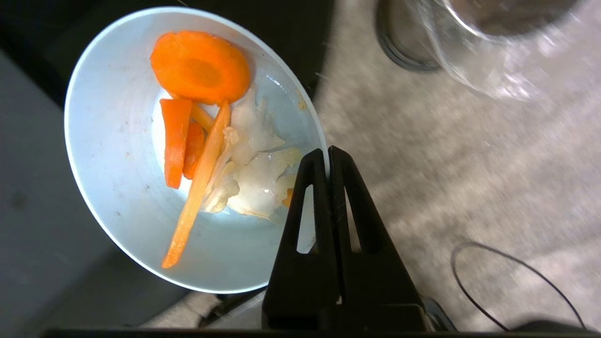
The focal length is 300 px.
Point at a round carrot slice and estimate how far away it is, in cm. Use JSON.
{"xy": [201, 69], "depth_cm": 13.9}
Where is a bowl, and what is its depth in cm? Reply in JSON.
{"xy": [113, 122], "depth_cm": 15.6}
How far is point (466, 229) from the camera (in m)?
0.768
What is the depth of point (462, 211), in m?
0.756
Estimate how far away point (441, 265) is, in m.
0.794
